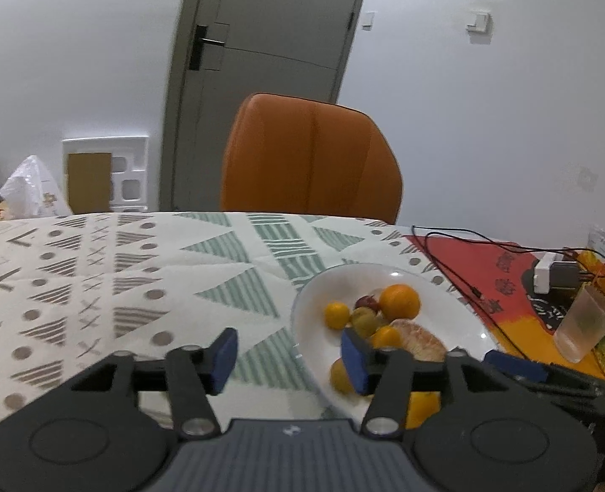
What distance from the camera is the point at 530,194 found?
705 mm

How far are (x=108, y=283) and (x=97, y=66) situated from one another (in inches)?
55.68

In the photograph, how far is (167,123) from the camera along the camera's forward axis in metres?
1.353

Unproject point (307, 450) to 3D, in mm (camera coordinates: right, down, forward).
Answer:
(1, 39, 51)

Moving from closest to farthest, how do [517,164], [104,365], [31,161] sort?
[104,365] < [517,164] < [31,161]

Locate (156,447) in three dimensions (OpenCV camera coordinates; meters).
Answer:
(-0.028, 0.039, 0.047)

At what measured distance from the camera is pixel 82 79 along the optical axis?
1.051 metres

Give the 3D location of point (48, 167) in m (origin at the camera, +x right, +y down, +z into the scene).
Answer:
(-1.286, -0.423, 1.176)

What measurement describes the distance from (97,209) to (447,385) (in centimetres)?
169.5

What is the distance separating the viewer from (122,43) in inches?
41.15

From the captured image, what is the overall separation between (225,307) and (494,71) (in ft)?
3.378

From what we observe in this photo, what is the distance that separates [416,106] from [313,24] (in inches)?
29.17

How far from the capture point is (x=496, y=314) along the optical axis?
38.6 cm

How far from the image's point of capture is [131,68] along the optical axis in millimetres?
1135

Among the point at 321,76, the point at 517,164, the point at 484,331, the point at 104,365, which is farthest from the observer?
the point at 321,76

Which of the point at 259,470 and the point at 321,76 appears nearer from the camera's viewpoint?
the point at 259,470

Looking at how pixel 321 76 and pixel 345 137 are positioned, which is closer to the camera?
pixel 345 137

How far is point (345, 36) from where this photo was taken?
141.1cm

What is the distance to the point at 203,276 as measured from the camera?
303 millimetres

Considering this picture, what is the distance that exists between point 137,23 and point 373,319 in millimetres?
1558

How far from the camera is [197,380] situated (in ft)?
0.253

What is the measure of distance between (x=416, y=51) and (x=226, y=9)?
2.897 ft

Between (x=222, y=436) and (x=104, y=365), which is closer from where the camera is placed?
(x=222, y=436)
